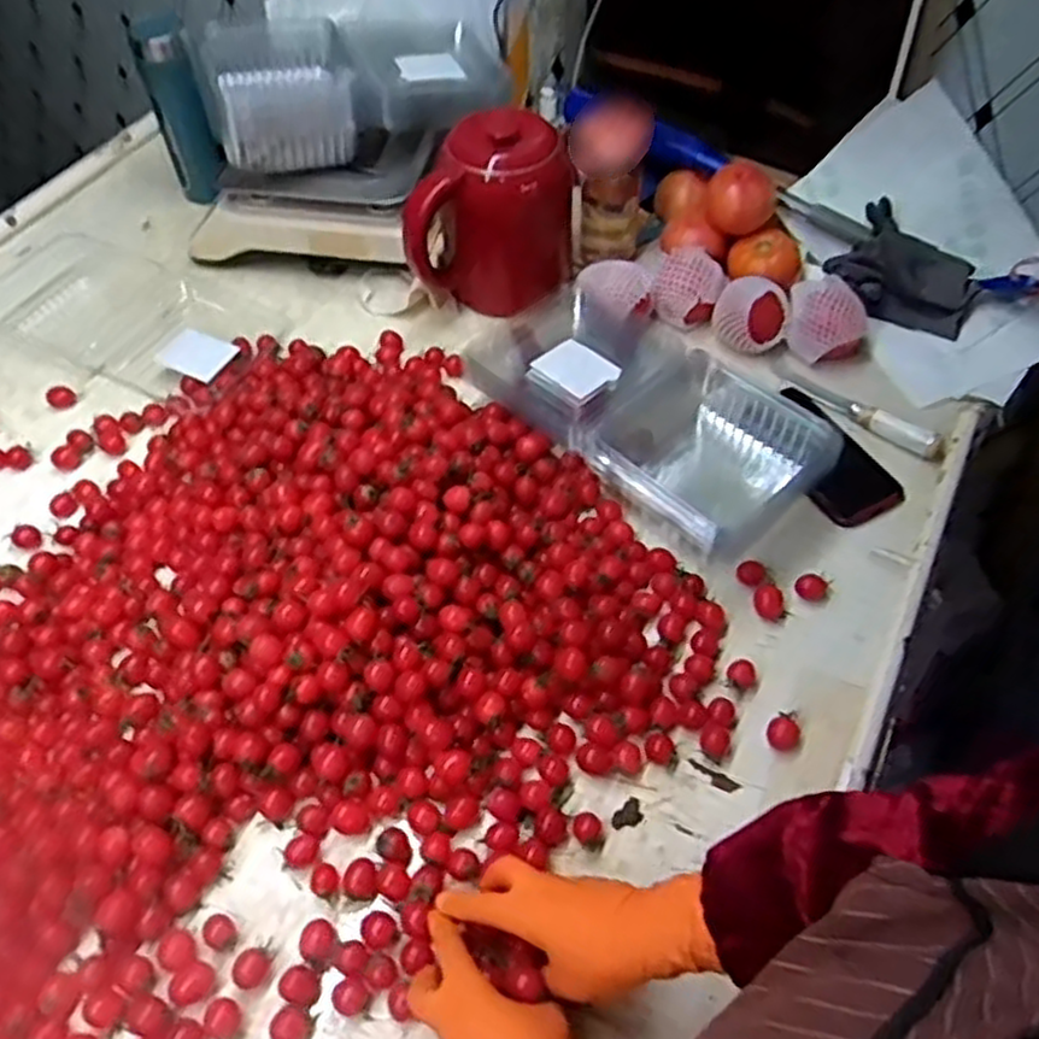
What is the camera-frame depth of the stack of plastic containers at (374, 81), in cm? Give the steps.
Opposite edges: (213, 105), (505, 67)
True size across the line of sight ≈ 36.1 cm
Apparent size = √((505 - 213)² + (105 - 67)²) = 294 px
Focal length ≈ 870 px
Distance from the camera = focal length · true size / apparent size = 870 · 36.1 / 294 = 106.8 cm
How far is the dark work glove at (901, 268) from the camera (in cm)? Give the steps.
Opposite edges: (853, 246), (960, 331)
True size across the line of sight ≈ 15.5 cm
Apparent size = √((960 - 853)² + (331 - 246)²) = 137 px
Distance from the camera = focal length · true size / apparent size = 870 · 15.5 / 137 = 98.4 cm
